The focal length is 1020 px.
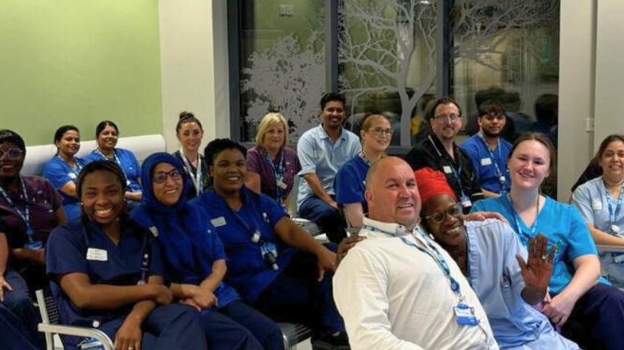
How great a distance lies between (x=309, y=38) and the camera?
8.77 m

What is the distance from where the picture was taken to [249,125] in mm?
9058

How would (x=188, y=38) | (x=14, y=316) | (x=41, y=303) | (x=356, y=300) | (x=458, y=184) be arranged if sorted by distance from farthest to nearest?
(x=188, y=38) > (x=458, y=184) > (x=14, y=316) > (x=41, y=303) > (x=356, y=300)

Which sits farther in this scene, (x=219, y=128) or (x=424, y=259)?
(x=219, y=128)

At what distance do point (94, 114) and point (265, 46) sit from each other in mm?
1648

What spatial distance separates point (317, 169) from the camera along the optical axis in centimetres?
708

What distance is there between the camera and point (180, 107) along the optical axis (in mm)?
9008

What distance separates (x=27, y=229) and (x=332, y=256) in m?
1.87

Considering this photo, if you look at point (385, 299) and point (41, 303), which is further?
point (41, 303)

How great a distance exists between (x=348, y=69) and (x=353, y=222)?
3363mm

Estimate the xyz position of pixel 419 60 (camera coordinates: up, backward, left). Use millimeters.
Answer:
(927, -8322, -871)

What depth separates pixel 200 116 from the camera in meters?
8.88

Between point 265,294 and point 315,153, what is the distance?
2812 mm

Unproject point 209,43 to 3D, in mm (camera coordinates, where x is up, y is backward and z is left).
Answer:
(1116, -8770, 869)

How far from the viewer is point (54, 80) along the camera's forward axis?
308 inches

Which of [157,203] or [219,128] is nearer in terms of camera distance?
[157,203]

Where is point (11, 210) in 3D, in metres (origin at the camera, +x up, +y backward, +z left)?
(-0.18, -5.26, 1.54)

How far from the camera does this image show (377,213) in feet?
10.4

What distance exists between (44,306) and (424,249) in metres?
1.59

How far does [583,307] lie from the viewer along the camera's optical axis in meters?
3.87

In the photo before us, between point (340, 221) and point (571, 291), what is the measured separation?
2.92m

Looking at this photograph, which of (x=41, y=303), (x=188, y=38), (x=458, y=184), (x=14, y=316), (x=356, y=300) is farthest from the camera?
(x=188, y=38)

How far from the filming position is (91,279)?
3.88 metres
